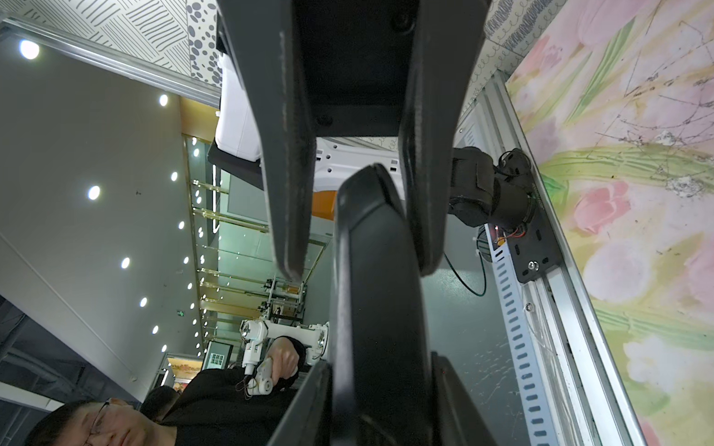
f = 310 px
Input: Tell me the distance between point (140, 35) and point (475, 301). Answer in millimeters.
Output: 786 millimeters
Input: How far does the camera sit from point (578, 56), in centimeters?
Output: 40.4 centimeters
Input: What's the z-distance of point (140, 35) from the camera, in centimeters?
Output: 60.8 centimeters
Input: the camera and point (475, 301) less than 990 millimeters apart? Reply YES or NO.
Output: YES
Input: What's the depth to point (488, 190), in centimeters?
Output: 38.3 centimeters
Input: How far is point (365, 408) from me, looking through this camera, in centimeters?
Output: 7.2 centimeters
